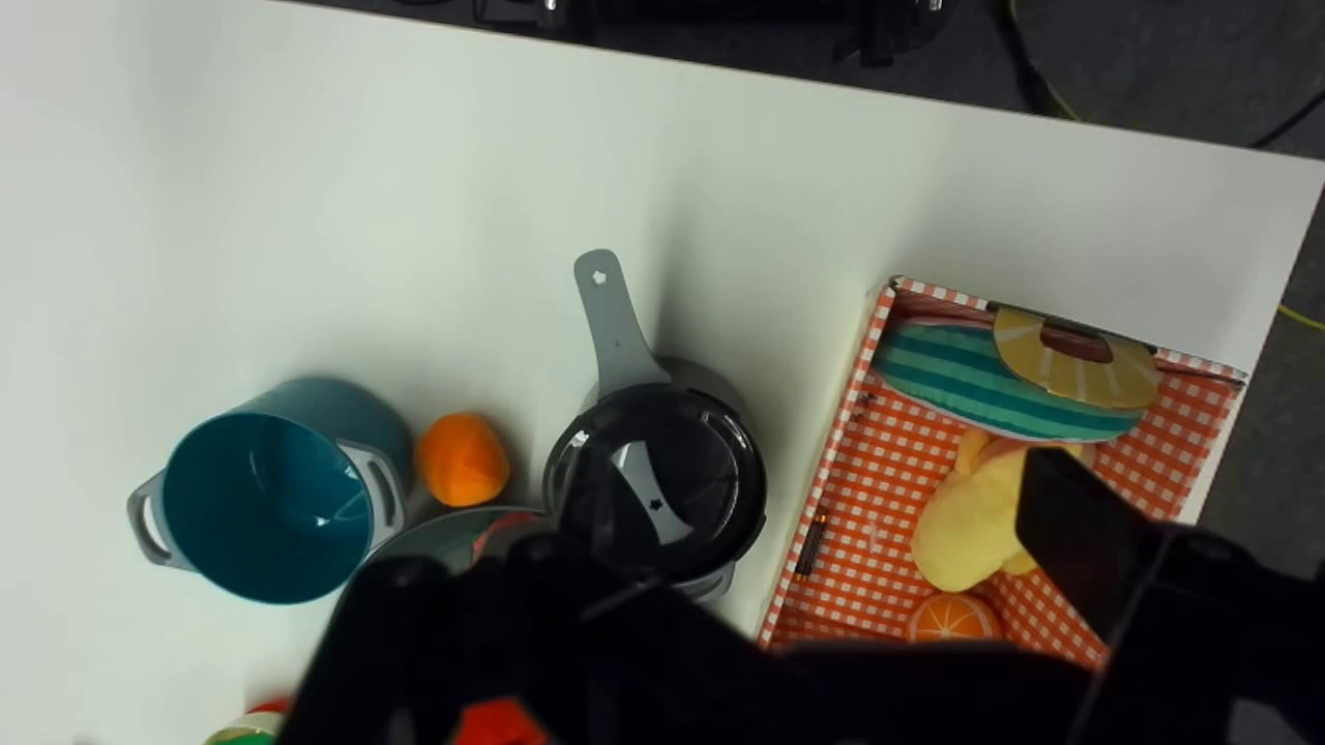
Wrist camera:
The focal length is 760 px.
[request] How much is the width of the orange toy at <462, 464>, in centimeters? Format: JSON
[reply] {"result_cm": 4.9}
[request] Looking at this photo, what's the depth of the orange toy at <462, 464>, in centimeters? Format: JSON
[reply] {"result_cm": 44.0}
